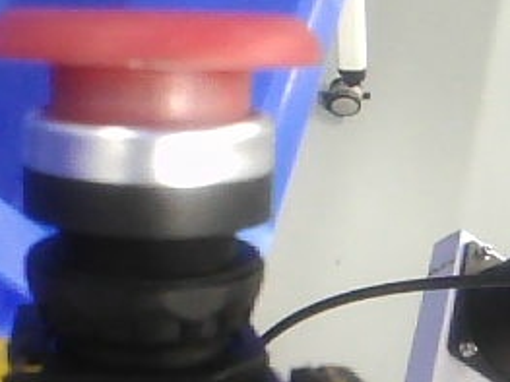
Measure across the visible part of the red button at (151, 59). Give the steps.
Physical span ≈ 1.2 cm
Edges: (151, 10), (151, 127)
Apparent span = 127 − 10 = 117 px
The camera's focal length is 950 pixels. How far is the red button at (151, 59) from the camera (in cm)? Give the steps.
Distance from the camera = focal length × physical span / apparent span = 950 × 1.2 / 117 = 9.7 cm
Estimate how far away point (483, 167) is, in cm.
177.1
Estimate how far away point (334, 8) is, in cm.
28.8
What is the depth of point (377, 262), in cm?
153.5
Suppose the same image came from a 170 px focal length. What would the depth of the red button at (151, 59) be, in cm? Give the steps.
Distance from the camera = focal length × physical span / apparent span = 170 × 1.2 / 117 = 1.7 cm
